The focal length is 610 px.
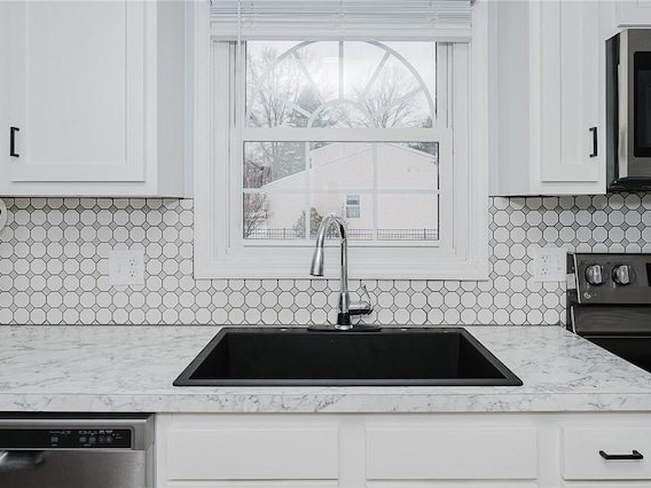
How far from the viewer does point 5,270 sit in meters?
2.08

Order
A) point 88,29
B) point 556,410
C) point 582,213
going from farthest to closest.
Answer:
1. point 582,213
2. point 88,29
3. point 556,410

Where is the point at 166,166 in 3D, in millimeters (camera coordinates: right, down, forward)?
(-485, -236, 1857)

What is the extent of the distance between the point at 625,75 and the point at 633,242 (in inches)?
25.1

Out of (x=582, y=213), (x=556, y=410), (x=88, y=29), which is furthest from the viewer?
(x=582, y=213)

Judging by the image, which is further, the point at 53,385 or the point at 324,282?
the point at 324,282

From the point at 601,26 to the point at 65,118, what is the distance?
156 cm

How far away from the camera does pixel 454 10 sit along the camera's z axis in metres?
2.03

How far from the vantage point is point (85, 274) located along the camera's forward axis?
208cm

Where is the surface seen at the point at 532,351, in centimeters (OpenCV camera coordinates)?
(58, 30, 170)

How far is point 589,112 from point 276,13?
3.42 ft

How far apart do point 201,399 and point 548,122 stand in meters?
1.21

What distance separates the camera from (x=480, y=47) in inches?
81.4

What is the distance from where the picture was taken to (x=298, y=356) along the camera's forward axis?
6.42 feet

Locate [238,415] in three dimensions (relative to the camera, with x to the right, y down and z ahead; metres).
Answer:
(-0.19, 0.39, 1.36)

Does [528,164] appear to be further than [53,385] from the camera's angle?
Yes

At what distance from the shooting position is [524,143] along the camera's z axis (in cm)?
179

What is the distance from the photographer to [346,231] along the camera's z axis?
2056 millimetres

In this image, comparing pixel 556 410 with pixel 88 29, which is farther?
pixel 88 29

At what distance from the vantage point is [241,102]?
216cm

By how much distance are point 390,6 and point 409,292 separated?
0.96 m

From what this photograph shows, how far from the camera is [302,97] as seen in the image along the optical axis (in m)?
2.18

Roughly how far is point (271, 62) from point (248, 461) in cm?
141
